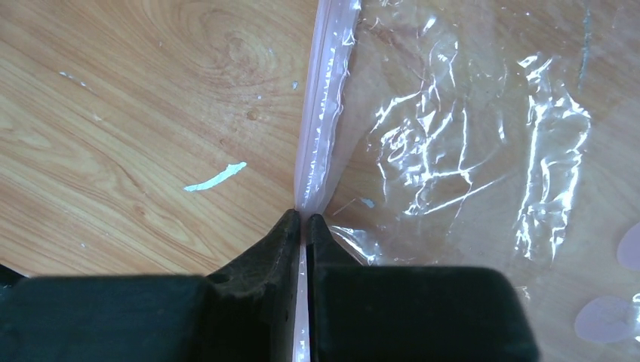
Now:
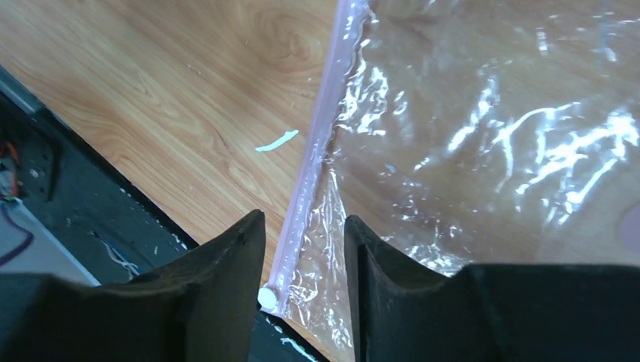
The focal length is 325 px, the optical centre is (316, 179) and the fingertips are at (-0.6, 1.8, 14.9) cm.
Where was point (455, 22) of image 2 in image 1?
[437, 34]
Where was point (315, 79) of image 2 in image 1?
[268, 97]
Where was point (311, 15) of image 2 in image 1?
[258, 13]
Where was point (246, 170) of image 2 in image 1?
[171, 215]
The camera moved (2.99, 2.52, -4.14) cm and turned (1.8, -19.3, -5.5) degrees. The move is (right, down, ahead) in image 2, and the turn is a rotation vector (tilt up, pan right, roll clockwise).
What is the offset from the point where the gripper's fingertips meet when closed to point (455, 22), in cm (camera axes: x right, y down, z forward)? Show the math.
Same point in image 1: (437, 34)
Lens distortion: small
Corrected for the turn = (437, 34) rotated by (-1.8, 19.3, 5.5) degrees = (600, 36)
Shift in x = 600 - 455 = 145 px
Pixels from centre = 600 - 316 = 284 px
Depth = (focal length * move right - pixels from centre * move ahead) / shift = (325 * 2.99 - 284 * (-4.14)) / 145 = (971.75 - (-1175.76)) / 145 = 2147.51 / 145 = 14.8 cm
Right of the camera = (x - centre x) * depth / focal length = (455 - 316) * 14.8 / 325 = 6.3 cm
Down from the camera = (y - centre y) * depth / focal length = (22 - 179) * 14.8 / 325 = -7.1 cm
Offset = (right, down, depth) - fingertips = (6.3, -7.1, 14.8) - (-0.6, 1.8, 14.9) = (6.9, -8.9, -0.1) cm
Is that point where the fingertips would close? no
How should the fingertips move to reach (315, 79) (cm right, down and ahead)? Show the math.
Same point in image 1: (268, 97)
Lens distortion: small
Corrected for the turn = (268, 97) rotated by (-1.8, 19.3, 5.5) degrees = (386, 108)
Shift in x = 386 - 315 = 71 px
Pixels from centre = 386 - 316 = 70 px
Depth = (focal length * move right - pixels from centre * move ahead) / shift = (325 * 2.99 - 70 * (-4.14)) / 71 = (971.75 - (-289.8)) / 71 = 1261.55 / 71 = 17.8 cm
Right of the camera = (x - centre x) * depth / focal length = (315 - 316) * 17.8 / 325 = -0.1 cm
Down from the camera = (y - centre y) * depth / focal length = (79 - 179) * 17.8 / 325 = -5.5 cm
Offset = (right, down, depth) - fingertips = (-0.1, -5.5, 17.8) - (-0.6, 1.8, 14.9) = (0.5, -7.3, 2.9) cm
Is that point where the fingertips would close? no
